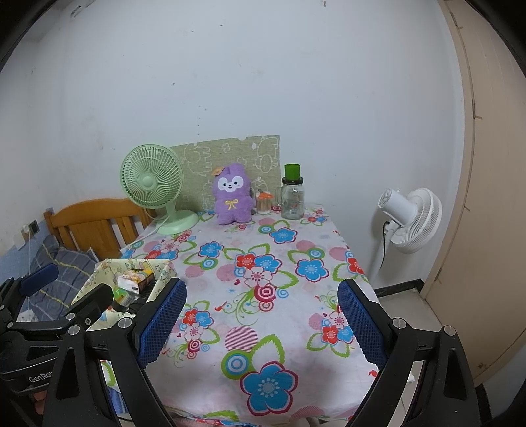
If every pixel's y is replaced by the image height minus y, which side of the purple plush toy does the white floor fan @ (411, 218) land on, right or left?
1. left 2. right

2

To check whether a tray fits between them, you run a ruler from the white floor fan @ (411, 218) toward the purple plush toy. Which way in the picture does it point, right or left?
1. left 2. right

1

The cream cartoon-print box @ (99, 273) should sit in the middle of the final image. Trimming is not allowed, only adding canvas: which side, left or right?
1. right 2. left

2

